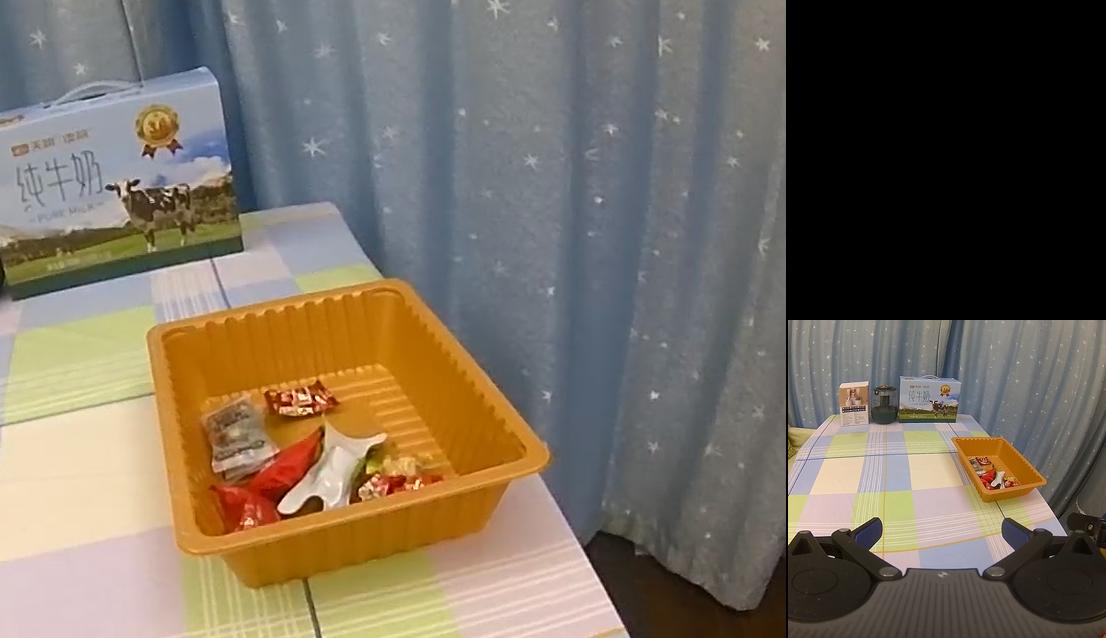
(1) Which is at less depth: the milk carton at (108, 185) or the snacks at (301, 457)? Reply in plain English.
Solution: The snacks is in front.
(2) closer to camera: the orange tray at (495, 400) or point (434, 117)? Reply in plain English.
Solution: The orange tray at (495, 400), by the look of it.
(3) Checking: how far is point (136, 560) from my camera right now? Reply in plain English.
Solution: Estimated at 0.470 metres.
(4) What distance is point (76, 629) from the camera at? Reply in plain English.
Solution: I'd say 0.418 metres.
